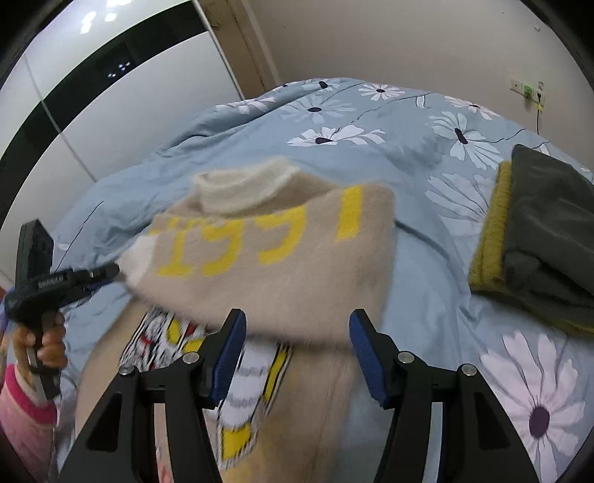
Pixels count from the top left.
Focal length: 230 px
Is point <300, 367> at less than 40 centimeters from the camera? Answer: Yes.
What's the camera depth reading for point <482, 288> in centimetres? Leave out the unit. Answer: 18.5
Is the distance from the camera to point <136, 164> greater than the distance to point <317, 68>? Answer: No.
Point <438, 119> or point <440, 339>, farther from camera? Answer: point <438, 119>
How far is point <309, 311> from point <136, 164> in centimetres? Leave out the unit. Answer: 133.6
